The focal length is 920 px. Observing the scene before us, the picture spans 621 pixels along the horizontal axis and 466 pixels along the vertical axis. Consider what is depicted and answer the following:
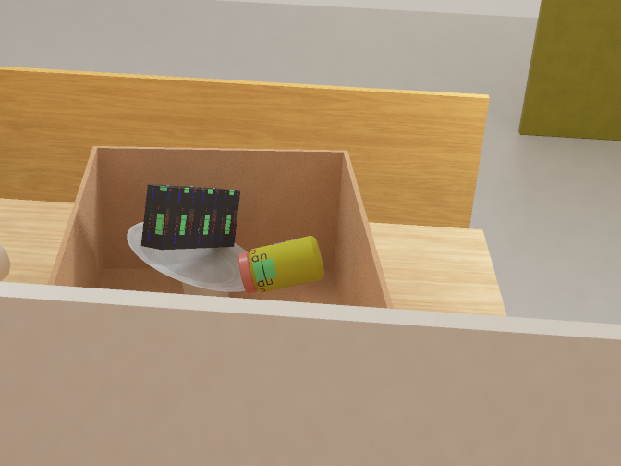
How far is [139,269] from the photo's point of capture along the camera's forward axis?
152.4 cm

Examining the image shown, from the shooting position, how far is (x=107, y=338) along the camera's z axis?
2.206 feet

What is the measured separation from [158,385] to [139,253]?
2.026ft

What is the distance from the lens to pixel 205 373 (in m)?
0.684

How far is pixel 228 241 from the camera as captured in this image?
4.594 ft

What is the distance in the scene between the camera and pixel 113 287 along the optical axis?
57.92 inches

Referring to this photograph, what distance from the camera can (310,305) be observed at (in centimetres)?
67.2

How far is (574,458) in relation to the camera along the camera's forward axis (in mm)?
708

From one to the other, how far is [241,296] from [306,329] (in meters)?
0.815

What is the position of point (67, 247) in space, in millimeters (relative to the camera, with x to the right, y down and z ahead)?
(-308, 18, 1157)

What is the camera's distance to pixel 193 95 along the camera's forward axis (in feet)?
5.990

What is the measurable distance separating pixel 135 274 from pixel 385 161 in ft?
2.013

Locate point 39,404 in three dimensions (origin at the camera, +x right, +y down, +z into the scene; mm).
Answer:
(-210, 133, 704)

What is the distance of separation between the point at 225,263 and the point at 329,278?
213 millimetres

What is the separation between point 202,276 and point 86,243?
0.175 meters

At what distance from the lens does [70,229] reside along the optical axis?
1181mm

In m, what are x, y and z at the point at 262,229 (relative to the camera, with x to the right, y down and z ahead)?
(-0.078, -0.005, 1.510)

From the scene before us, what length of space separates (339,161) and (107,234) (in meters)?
0.396
